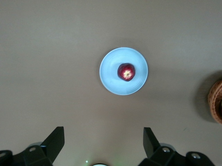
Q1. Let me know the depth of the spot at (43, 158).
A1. 90 mm.

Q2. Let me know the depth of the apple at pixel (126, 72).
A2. 498 mm.

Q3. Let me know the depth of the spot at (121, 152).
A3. 681 mm.

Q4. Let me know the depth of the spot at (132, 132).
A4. 653 mm.

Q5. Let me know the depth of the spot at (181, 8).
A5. 520 mm.

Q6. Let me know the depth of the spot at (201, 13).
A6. 523 mm.

